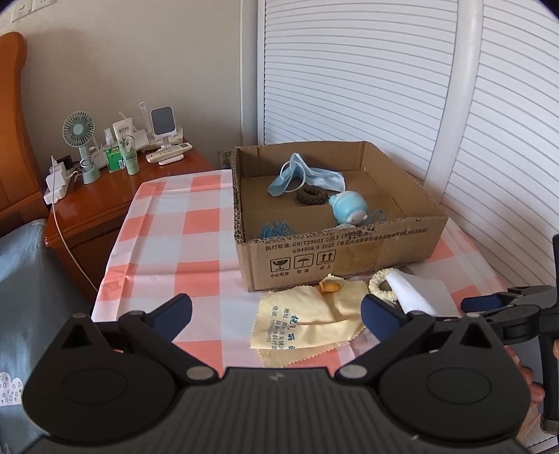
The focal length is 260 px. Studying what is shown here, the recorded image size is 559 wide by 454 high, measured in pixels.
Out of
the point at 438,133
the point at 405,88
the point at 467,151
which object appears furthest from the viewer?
the point at 405,88

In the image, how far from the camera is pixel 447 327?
7.1 centimetres

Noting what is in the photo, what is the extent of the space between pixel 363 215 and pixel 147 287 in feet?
0.933

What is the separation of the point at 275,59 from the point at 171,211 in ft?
2.324

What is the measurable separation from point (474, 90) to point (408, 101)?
17.6 centimetres

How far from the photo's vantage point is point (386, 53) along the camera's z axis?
44.5 cm

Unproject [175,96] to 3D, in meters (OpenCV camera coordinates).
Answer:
(-0.367, -0.496, 0.801)

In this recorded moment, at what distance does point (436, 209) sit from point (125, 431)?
0.349 metres

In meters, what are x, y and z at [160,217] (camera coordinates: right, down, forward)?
(-0.186, -0.026, 0.387)

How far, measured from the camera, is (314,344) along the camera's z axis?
0.228m

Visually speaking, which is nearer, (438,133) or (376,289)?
(376,289)

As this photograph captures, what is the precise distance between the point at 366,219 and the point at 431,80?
35.2 cm

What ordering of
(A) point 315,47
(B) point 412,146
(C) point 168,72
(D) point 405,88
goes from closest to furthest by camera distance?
(D) point 405,88 < (B) point 412,146 < (A) point 315,47 < (C) point 168,72

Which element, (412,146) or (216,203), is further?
(412,146)

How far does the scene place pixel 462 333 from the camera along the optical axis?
63 millimetres

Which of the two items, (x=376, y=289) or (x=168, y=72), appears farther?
(x=168, y=72)

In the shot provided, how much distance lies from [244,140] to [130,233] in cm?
81.8

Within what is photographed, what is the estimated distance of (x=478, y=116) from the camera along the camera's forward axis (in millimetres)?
320

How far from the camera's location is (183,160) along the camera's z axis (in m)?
0.672

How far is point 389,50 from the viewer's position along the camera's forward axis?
436mm

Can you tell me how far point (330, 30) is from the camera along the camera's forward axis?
53.3cm

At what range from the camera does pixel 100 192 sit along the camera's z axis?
0.557 meters

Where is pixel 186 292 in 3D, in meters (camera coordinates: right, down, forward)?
(-0.105, 0.068, 0.285)
